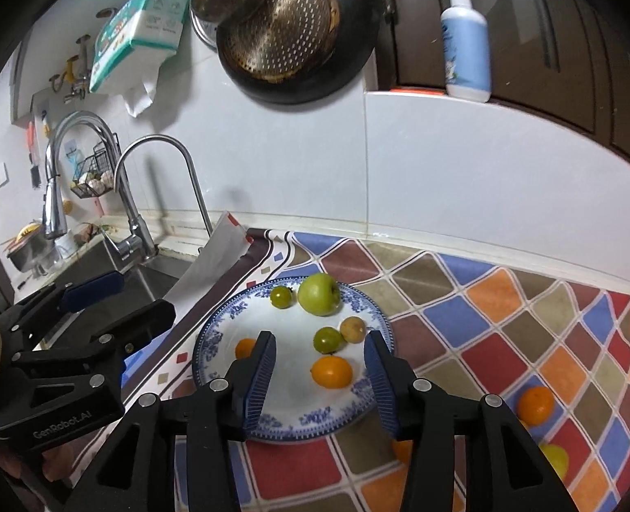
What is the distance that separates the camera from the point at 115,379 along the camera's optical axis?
0.070 meters

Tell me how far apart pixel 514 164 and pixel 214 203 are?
50.3 centimetres

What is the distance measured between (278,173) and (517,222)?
357 mm

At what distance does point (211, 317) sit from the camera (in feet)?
0.952

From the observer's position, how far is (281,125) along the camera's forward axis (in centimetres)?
32.5

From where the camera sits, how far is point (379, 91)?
0.853 feet

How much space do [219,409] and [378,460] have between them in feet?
0.543

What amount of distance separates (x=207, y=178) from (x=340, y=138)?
10.69 inches

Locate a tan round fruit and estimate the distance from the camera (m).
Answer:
(352, 329), 0.247 m

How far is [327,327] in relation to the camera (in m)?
0.247

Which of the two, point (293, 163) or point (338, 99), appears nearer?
point (338, 99)

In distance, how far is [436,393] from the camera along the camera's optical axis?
0.068 meters

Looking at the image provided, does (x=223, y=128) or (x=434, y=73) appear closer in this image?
(x=434, y=73)

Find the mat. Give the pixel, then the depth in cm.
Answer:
(500, 361), 20.3 cm

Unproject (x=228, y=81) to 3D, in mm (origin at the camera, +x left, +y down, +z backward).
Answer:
(135, -273, -308)

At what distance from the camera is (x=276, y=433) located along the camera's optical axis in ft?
0.556

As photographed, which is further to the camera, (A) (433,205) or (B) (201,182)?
(B) (201,182)

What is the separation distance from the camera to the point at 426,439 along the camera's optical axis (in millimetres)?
49

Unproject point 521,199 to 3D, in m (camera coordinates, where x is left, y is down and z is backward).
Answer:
(-0.264, -0.078, -0.237)
